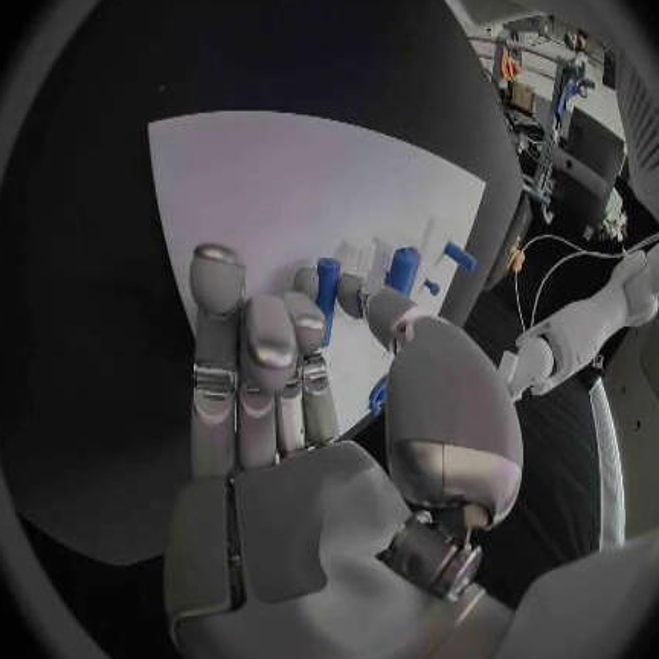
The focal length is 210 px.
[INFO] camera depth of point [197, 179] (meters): 0.075
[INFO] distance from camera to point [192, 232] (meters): 0.086
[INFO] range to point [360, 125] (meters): 0.106
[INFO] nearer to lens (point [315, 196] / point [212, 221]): point [212, 221]
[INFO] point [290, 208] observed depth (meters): 0.111
